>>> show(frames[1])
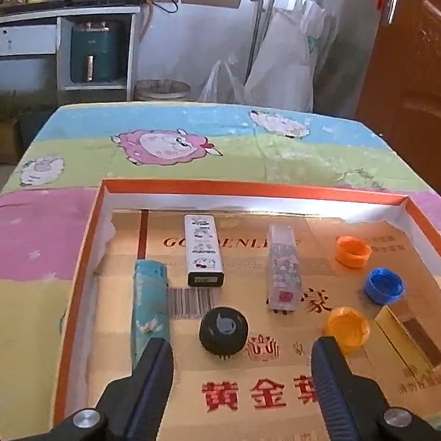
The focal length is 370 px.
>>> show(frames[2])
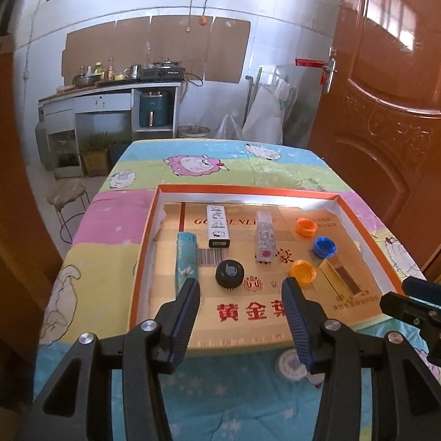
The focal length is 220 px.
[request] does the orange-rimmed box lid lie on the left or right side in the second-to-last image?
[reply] Left
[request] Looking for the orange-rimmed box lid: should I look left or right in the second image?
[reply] Left
